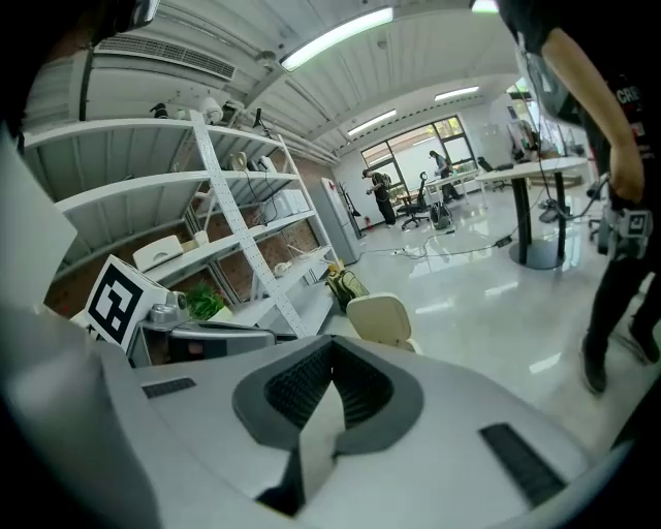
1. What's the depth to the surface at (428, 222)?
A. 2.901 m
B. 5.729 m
A.
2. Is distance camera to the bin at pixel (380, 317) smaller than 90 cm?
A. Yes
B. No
A.
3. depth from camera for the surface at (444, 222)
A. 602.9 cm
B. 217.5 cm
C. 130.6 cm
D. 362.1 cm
B.
